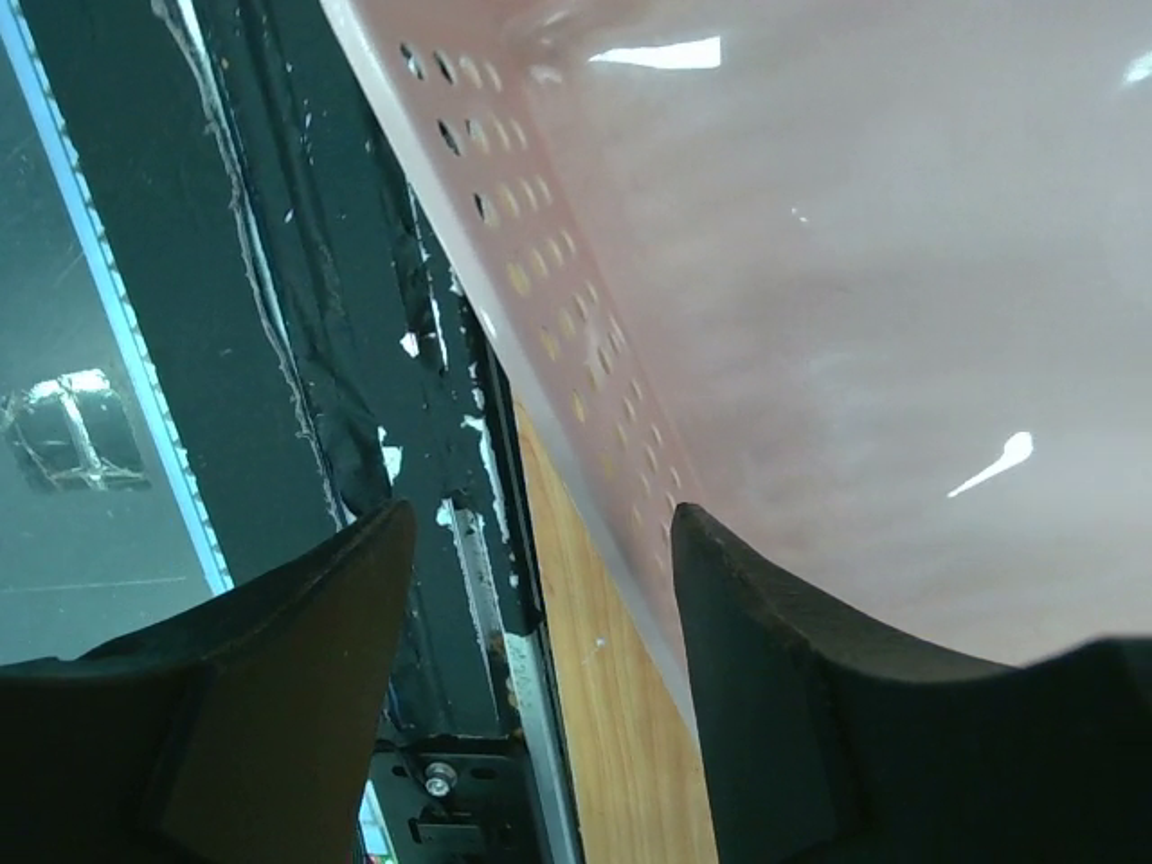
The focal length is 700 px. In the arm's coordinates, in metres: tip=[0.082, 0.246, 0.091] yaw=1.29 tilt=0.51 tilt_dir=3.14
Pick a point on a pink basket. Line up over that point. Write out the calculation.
Pink basket: at (801, 260)
Where the gripper would land: (588, 398)
Offset right in the image ≈ 0.060 m
Offset up in the image ≈ 0.044 m
Image right, in the arm's axes = (cos(yaw), sin(yaw)) = (cos(1.29), sin(1.29)) = (0.277, 0.961)
Image up, in the arm's axes = (-sin(yaw), cos(yaw)) = (-0.961, 0.277)
Move = offset right × image right + offset up × image up = 0.060 × (0.277, 0.961) + 0.044 × (-0.961, 0.277) = (-0.026, 0.070) m
Goal = tip + move = (0.082, 0.246) + (-0.026, 0.070) = (0.056, 0.316) m
Distance to move = √((-0.026)² + 0.070²) = 0.075 m
Lined up before moving (within 0.02 m)? 0.075 ≥ 0.02, so no
